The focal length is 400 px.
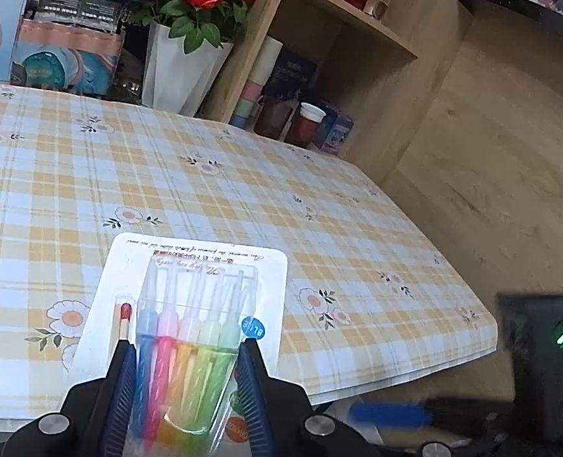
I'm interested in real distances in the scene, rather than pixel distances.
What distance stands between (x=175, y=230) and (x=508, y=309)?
0.34m

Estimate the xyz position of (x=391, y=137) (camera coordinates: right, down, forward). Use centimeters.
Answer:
(30.7, -24.3, 104.0)

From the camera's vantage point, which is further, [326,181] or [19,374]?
[326,181]

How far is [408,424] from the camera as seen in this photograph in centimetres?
24.2

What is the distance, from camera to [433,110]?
102.2 cm

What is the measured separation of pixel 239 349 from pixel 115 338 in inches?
1.69

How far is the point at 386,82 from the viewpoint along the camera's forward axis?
1.01 m

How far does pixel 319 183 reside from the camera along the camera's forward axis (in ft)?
2.60

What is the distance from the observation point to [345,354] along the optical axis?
41.0cm

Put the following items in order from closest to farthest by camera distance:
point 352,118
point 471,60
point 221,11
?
1. point 221,11
2. point 471,60
3. point 352,118

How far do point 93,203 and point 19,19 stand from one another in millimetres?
443

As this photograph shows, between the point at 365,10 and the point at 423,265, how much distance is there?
631 mm

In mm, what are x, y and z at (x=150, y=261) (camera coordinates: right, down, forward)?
(-47, 12, 137)

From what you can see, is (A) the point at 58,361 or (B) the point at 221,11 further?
(B) the point at 221,11

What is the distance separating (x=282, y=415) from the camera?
8.4 cm

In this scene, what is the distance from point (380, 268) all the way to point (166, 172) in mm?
353

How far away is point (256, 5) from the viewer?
28.80 inches

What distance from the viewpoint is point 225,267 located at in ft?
0.46

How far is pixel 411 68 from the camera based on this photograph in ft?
3.08

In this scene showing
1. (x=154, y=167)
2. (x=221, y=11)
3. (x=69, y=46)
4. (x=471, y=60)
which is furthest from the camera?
(x=471, y=60)

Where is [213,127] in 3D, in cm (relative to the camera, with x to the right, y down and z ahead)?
(-13.1, -20.3, 77.8)

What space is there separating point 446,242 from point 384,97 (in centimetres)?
40.5

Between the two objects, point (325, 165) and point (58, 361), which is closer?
point (58, 361)
